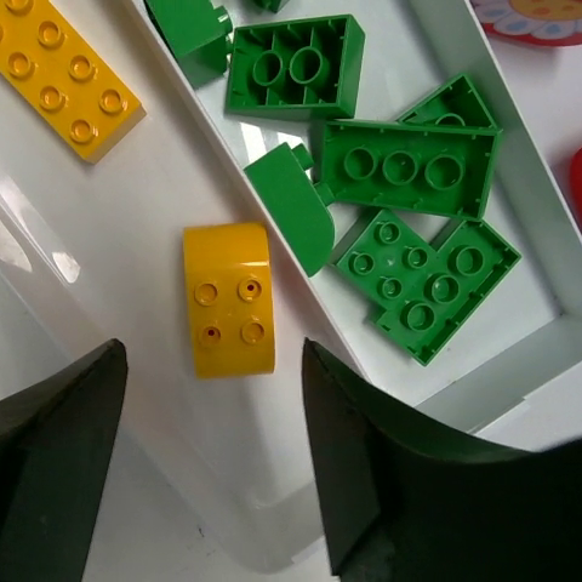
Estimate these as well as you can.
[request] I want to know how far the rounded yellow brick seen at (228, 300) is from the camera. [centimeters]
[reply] Around 17.9 cm.
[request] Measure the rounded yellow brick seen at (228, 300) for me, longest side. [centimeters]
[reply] Around 5.9 cm.
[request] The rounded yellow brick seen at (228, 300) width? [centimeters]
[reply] Around 3.2 cm.
